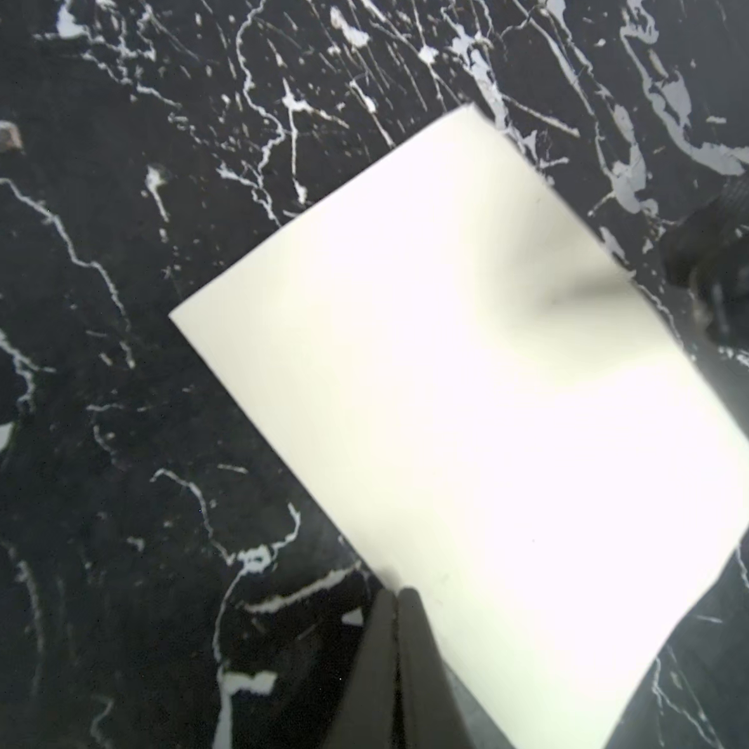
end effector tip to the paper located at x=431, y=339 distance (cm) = 6.2
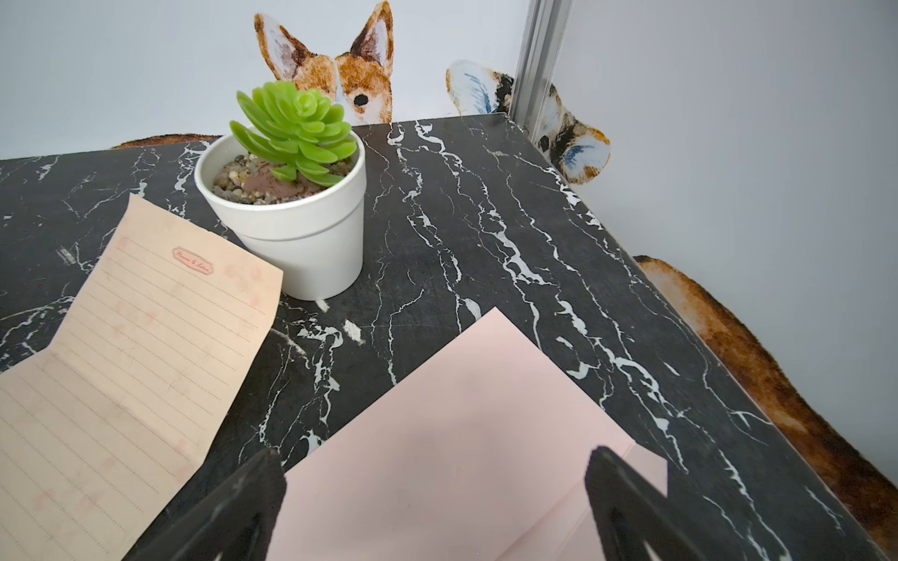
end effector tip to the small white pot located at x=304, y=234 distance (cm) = 12.8
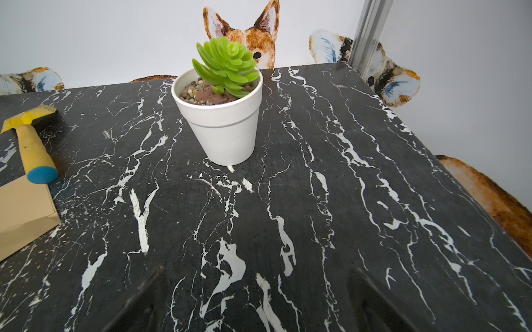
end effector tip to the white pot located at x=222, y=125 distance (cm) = 12.6
